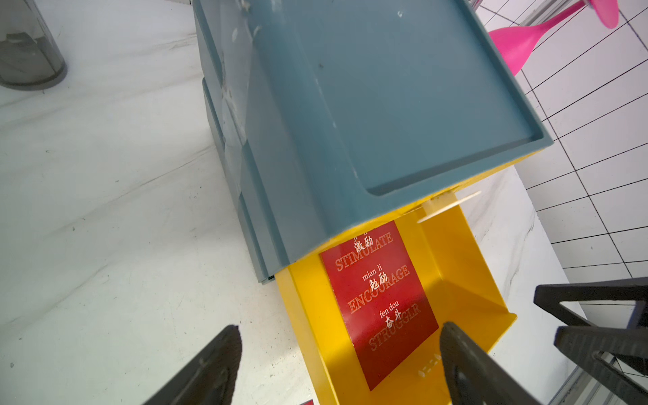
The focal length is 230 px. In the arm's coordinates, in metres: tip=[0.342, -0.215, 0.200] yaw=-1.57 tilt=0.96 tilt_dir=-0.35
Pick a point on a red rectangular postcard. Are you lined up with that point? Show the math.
Red rectangular postcard: at (390, 321)
Where the gripper would land, going straight down: (262, 317)
Error right in the image ≈ 0.108 m
Error up in the image ≈ -0.003 m
Image right, in the arm's axes = (cos(yaw), sin(yaw)) = (cos(-1.57), sin(-1.57)) = (0.001, -1.000)
Image up, in the arm's axes = (-sin(yaw), cos(yaw)) = (1.000, 0.001)
Move = error right * image right + error up * image up = 0.108 * (0.001, -1.000) + (-0.003) * (1.000, 0.001) = (-0.003, -0.108) m
Goal = tip + move = (0.342, -0.215) + (-0.003, -0.108) = (0.339, -0.323) m
Length of the move = sqrt((-0.003)^2 + (-0.108)^2) = 0.108 m
Lined up (within 0.02 m)? 0.108 >= 0.02, so no
